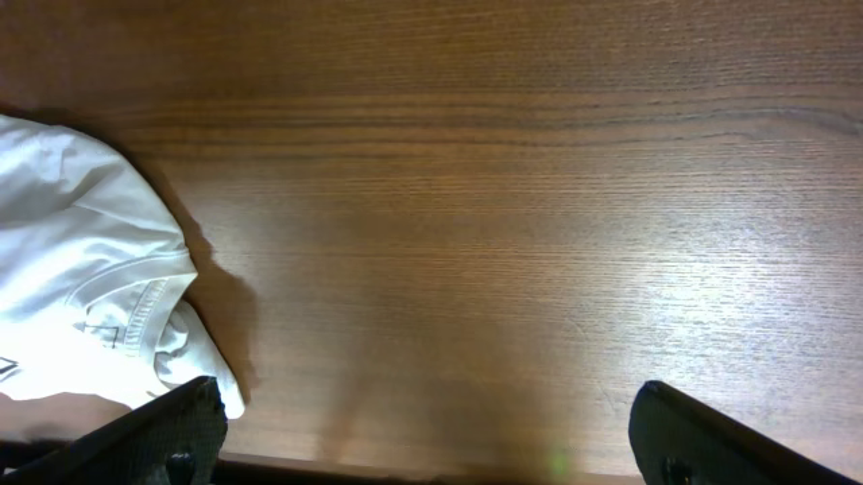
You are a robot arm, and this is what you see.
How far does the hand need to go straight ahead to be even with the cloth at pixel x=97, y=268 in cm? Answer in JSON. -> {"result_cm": 19.0}
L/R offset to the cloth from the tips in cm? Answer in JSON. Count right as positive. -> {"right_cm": -22.8}
